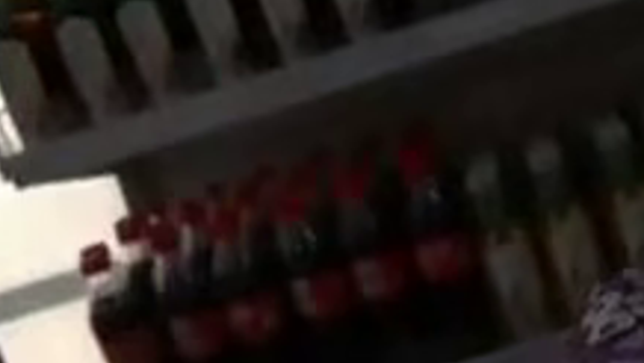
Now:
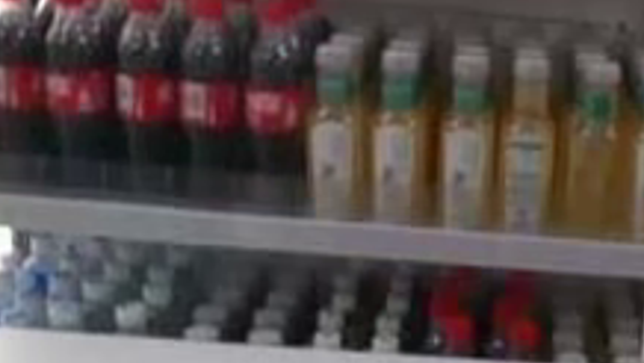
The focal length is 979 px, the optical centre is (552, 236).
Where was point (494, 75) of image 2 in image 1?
[638, 138]
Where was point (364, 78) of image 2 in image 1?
[515, 191]
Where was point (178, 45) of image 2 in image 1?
[334, 231]
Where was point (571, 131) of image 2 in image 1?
out of view
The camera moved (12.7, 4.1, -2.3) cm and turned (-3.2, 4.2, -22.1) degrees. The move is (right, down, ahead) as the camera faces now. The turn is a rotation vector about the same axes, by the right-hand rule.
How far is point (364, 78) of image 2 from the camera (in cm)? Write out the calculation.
Same point in image 1: (515, 191)
Lens distortion: small
Without the rotation = (515, 191) rotated by (3.2, -4.2, 22.1) degrees = (475, 113)
Disparity in x = 475 − 364 = 111 px
Pixels from centre = 475 − 552 = -77 px
Depth = (focal length × move right − pixels from centre × move ahead) / disparity = (979 × 12.7 − (-77) × (-2.3)) / 111 = (12433.3 − 177.1) / 111 = 12256.2 / 111 = 110.4 cm
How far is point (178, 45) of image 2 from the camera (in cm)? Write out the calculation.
Same point in image 1: (334, 231)
Lens distortion: small
Without the rotation = (334, 231) rotated by (3.2, -4.2, 22.1) degrees = (287, 79)
Disparity in x = 287 − 178 = 109 px
Pixels from centre = 287 − 552 = -265 px
Depth = (focal length × move right − pixels from centre × move ahead) / disparity = (979 × 12.7 − (-265) × (-2.3)) / 109 = (12433.3 − 609.5) / 109 = 11823.8 / 109 = 108.5 cm
